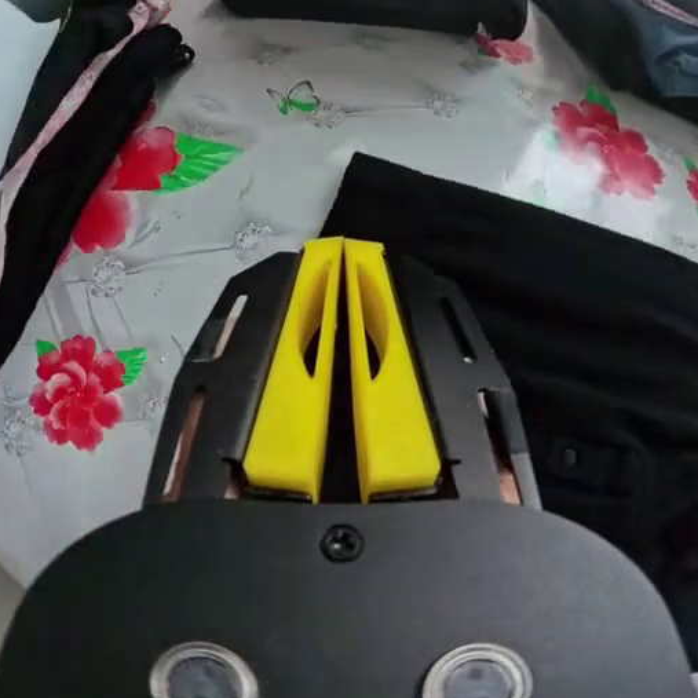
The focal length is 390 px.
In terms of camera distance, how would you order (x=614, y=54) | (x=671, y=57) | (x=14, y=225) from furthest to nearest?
(x=614, y=54), (x=671, y=57), (x=14, y=225)

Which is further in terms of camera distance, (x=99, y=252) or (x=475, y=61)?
(x=475, y=61)

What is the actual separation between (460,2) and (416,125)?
0.180 meters

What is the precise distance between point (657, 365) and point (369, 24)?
0.429 m

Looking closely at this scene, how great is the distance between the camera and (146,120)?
0.881 ft

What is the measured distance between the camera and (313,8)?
30.1 centimetres

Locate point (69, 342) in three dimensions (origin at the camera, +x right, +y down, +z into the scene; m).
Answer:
(-0.190, 0.006, 0.228)

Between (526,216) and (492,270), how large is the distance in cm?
5.8

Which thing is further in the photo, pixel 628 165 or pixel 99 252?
pixel 628 165

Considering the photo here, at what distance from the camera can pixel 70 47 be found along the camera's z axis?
141mm

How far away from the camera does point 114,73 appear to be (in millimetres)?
214

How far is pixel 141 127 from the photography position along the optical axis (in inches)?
10.48

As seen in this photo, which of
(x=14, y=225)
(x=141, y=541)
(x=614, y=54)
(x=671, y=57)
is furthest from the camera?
(x=614, y=54)

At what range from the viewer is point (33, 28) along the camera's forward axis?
0.090 meters

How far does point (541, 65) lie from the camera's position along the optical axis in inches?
12.66

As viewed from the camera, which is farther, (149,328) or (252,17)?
(252,17)

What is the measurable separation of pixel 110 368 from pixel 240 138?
199mm

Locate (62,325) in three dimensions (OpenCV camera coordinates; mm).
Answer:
(-199, -4, 230)

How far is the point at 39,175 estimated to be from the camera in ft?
0.644

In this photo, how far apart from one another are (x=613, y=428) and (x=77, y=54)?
411 millimetres

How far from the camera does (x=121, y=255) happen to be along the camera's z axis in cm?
24.3

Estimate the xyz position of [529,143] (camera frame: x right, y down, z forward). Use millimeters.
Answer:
(165, -174, 290)

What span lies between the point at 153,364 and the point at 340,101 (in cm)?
25.9
